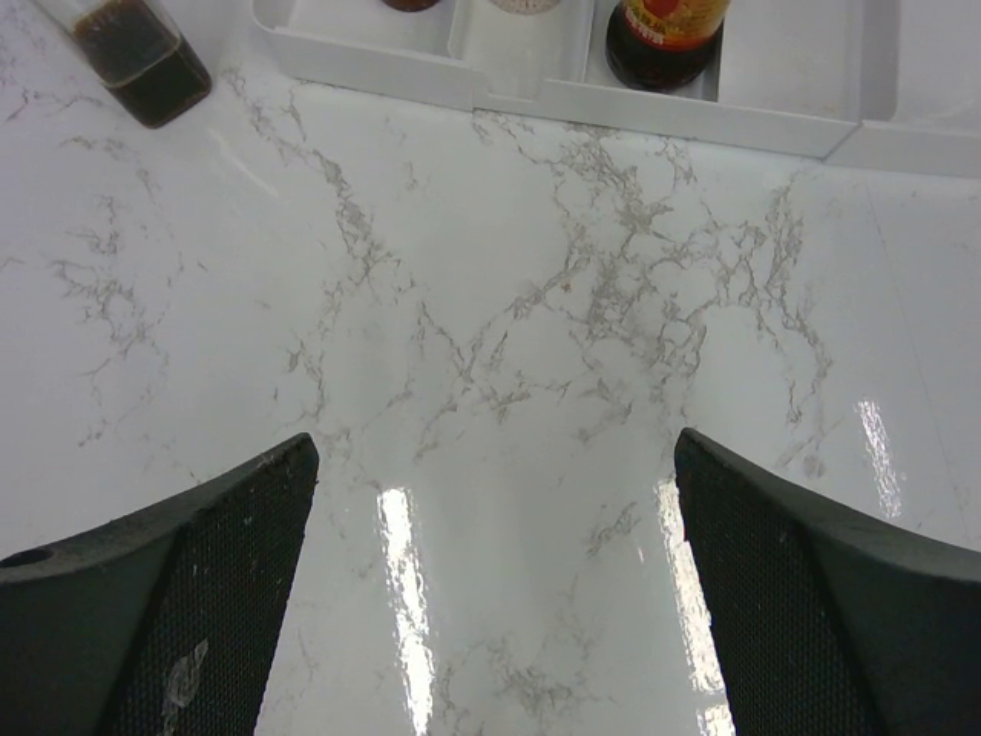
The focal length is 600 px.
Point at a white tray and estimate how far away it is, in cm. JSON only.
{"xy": [808, 77], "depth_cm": 38.4}
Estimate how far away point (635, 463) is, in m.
0.34
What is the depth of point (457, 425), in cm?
34.6
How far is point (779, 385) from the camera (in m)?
0.35
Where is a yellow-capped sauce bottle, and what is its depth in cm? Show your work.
Position in the image: (662, 42)
Edge pixels: (607, 46), (716, 46)
Apparent span = 716 - 607 = 109 px
Physical span ≈ 6.3 cm
Depth = focal length · physical span / apparent span = 600 · 6.3 / 109 = 34.7 cm
